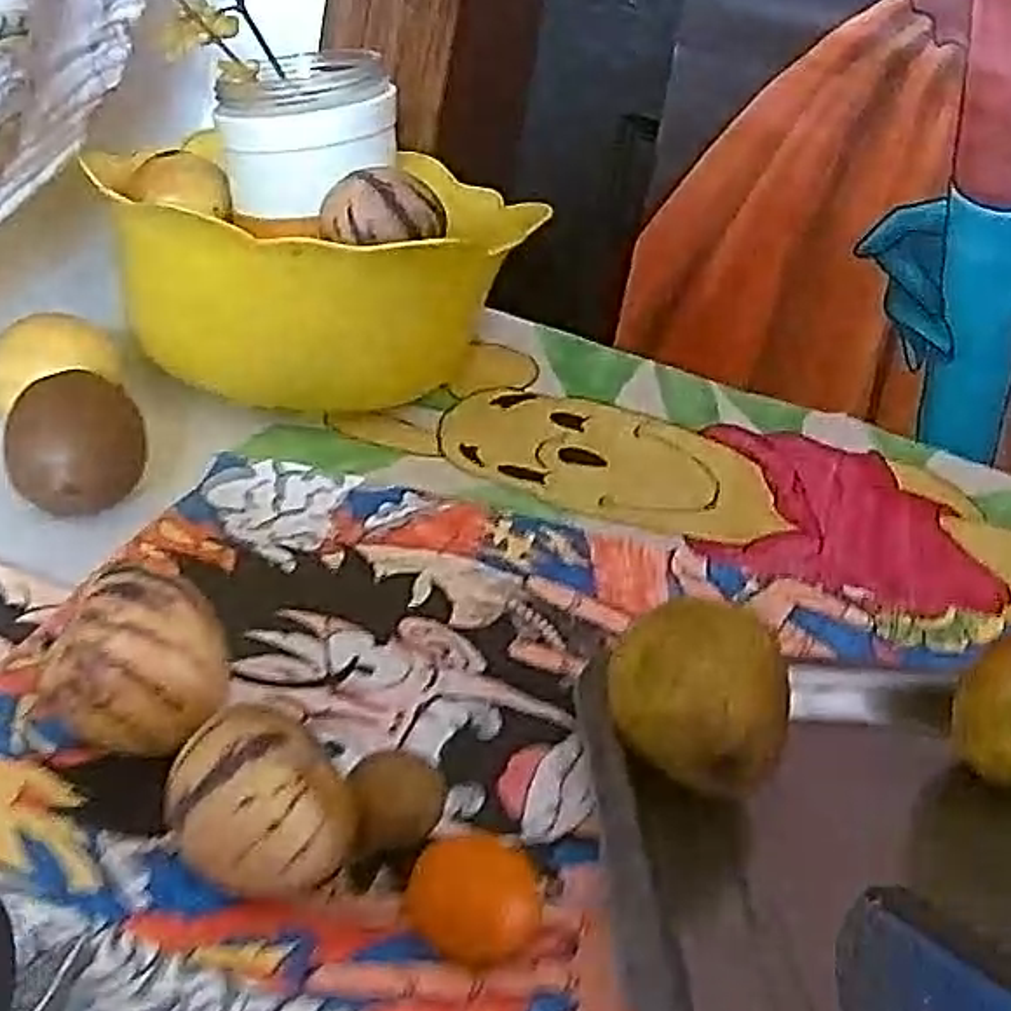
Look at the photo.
Which way would a fan aimed from the brown fruit near column 70, row 440 at the white jar near column 312, row 126 push the air, left or right as seen by the camera?
=> Right
Viewing this photo on a small screen that starts at the top and scrolls down, which of the white jar near column 312, row 126 or the brown fruit near column 70, row 440 comes into view first?
=> The white jar
In this photo, which edge of the brown fruit near column 70, row 440 faces toward the white jar near column 312, row 126: right or left?
=> Right
